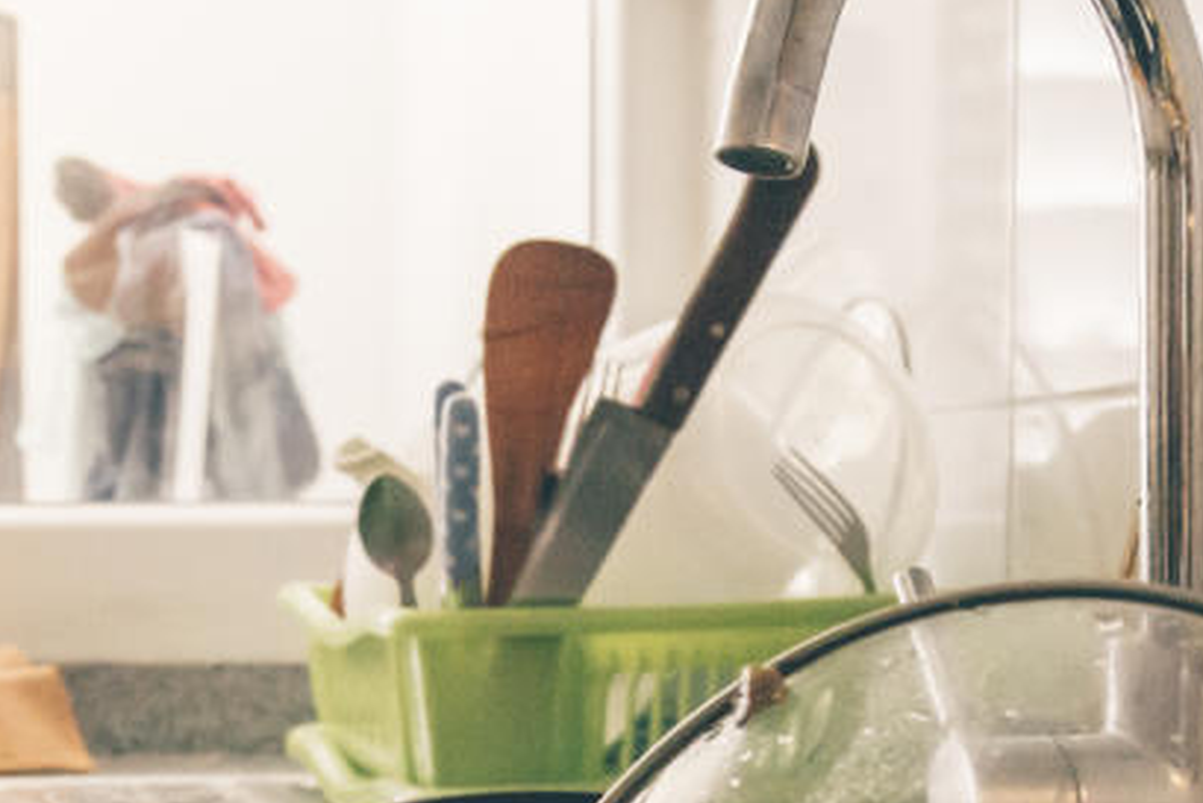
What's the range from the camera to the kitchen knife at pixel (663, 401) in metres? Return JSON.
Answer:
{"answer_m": 1.35}
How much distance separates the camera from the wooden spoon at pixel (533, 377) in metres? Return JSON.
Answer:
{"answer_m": 1.39}
